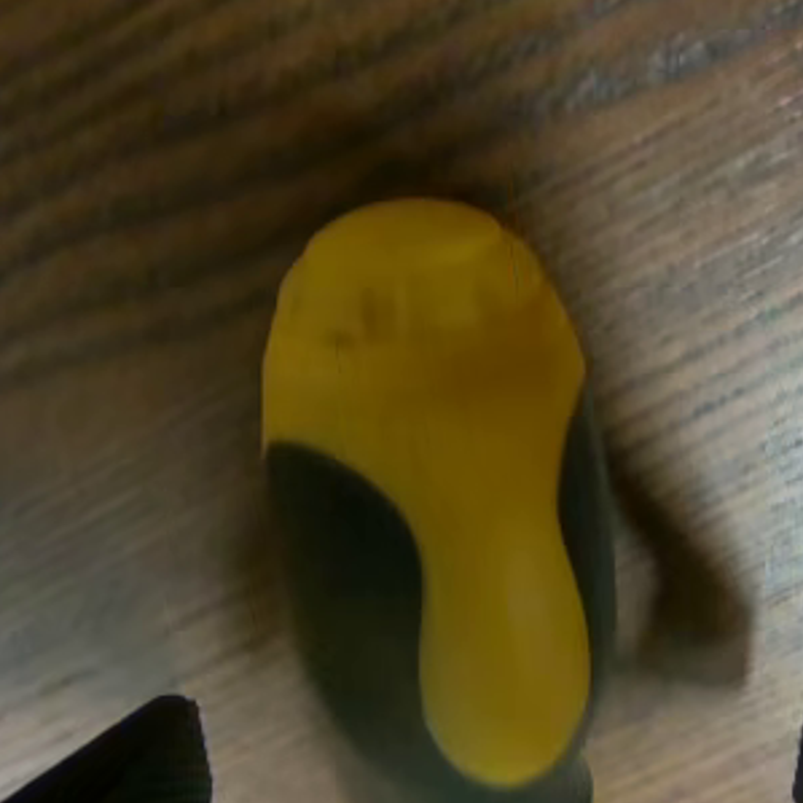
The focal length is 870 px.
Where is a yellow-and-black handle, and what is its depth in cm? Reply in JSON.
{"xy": [433, 455], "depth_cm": 6.4}
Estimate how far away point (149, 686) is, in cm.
10.4
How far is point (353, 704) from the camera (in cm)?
7.7
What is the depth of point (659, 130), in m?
0.083
